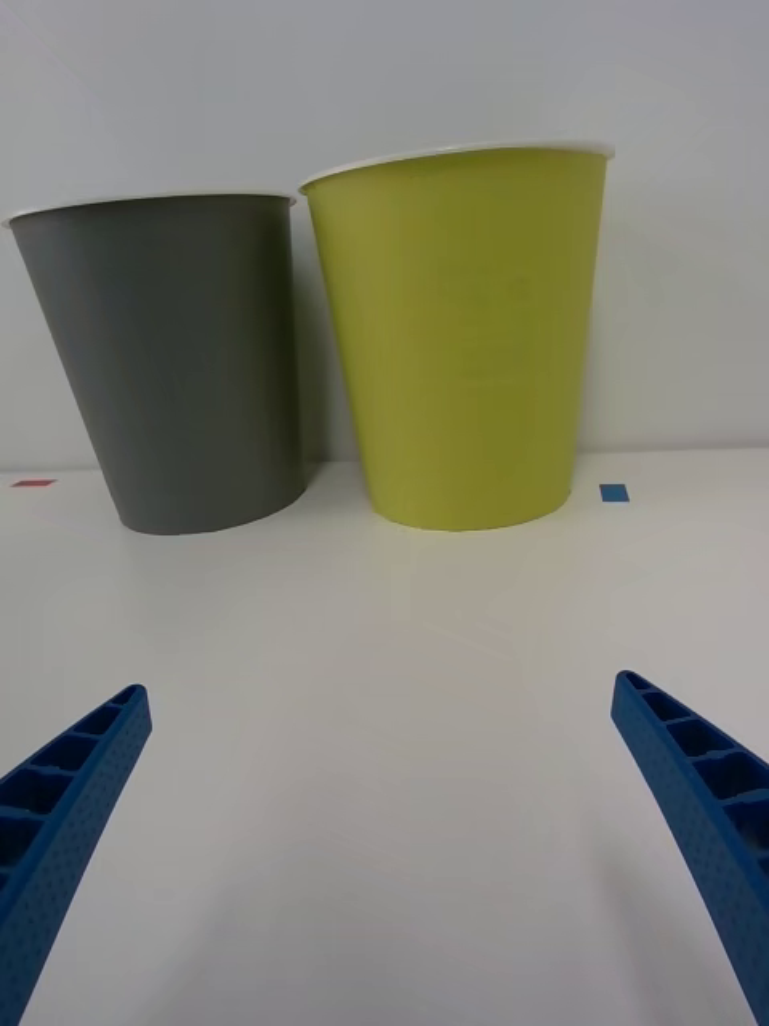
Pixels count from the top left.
So how long's the gray bin? Give it in cm.
Answer: 23.2 centimetres
the gray bin, width
Give it in cm.
Answer: 16.5 centimetres
camera to the gray bin distance pls
Give it in cm.
Answer: 42.1 centimetres
